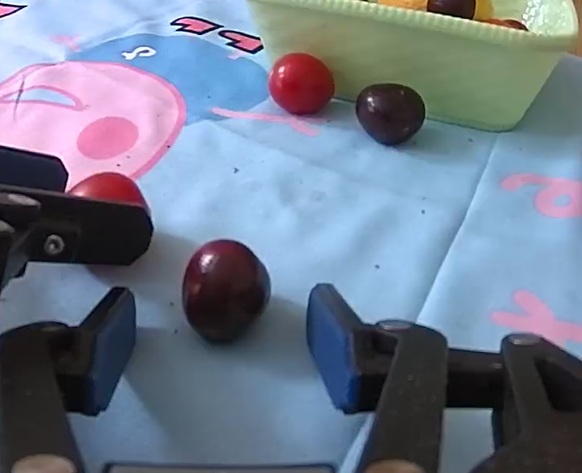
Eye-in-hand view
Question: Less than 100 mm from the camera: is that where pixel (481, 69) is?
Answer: Nope.

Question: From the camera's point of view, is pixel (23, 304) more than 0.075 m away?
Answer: Yep.

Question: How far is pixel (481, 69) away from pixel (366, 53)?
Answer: 5.2 cm.

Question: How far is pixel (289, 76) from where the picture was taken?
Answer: 25.5 cm.

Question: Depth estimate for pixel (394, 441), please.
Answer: 6.6 cm.

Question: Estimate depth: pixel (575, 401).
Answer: 7.5 cm.

